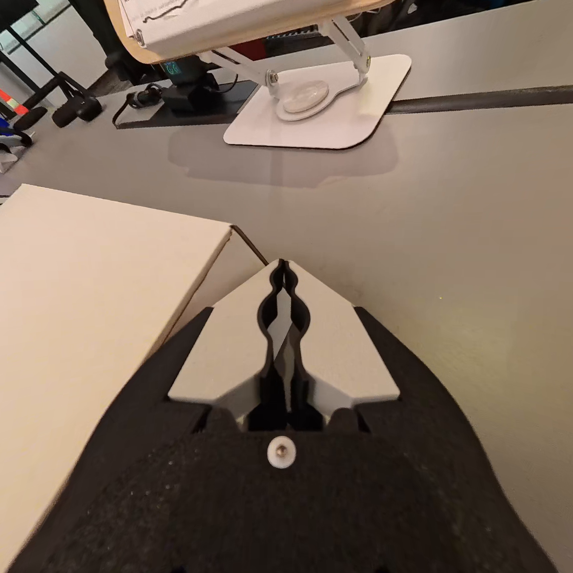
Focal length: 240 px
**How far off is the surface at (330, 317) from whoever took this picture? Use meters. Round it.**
0.09 meters

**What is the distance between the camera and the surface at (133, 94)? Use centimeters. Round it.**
55 centimeters

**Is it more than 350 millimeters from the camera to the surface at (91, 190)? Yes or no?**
yes

